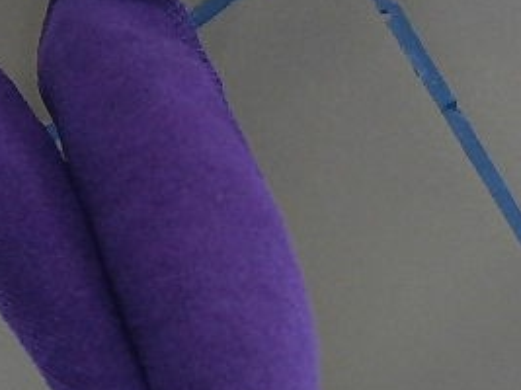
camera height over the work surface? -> Roughly 0.392 meters.
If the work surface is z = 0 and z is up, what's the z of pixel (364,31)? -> Roughly 0.000 meters.
